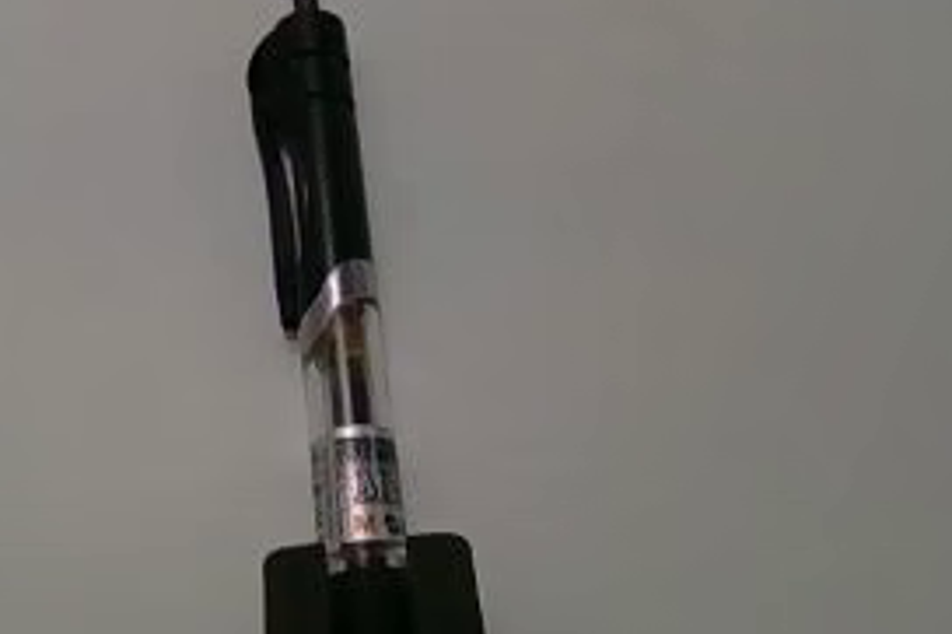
How far back from the lens is the black pen located at (295, 75)? Answer in a sentence.

It's about 7.9 inches away.

What's the actual width across the black pen located at (295, 75)? Tell me briefly.

Probably around 0.5 inches.

